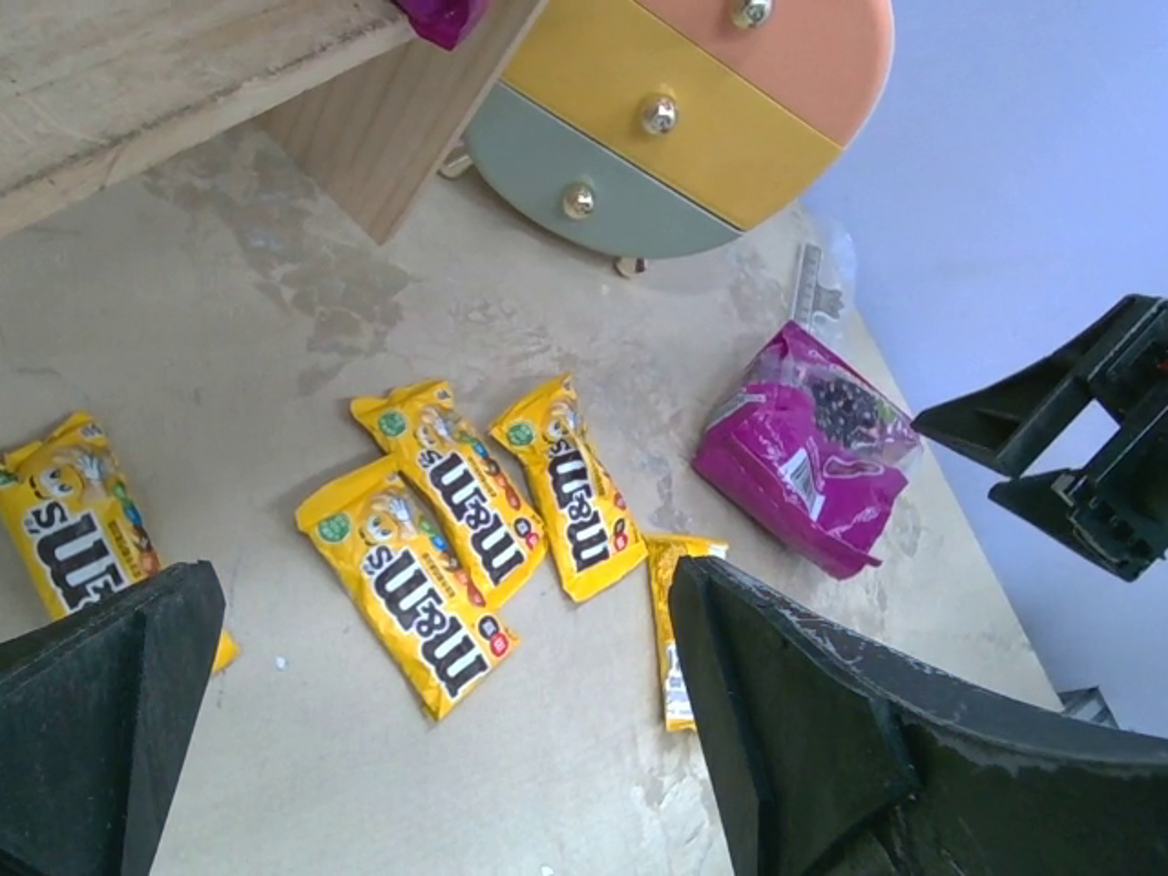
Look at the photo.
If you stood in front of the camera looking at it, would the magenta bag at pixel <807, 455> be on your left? yes
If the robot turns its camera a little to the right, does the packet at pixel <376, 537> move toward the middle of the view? no
